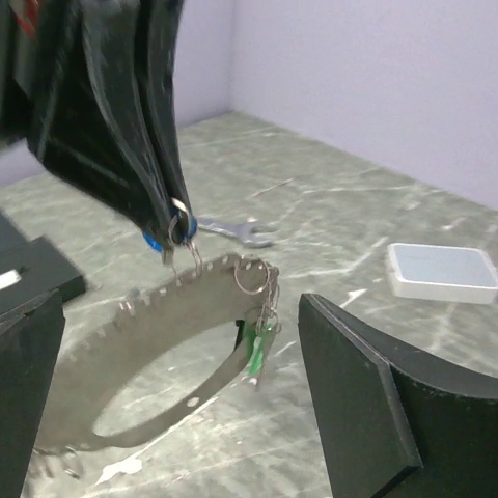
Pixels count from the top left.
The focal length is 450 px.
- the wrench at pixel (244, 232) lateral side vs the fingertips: right
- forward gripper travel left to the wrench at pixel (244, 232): 30 cm
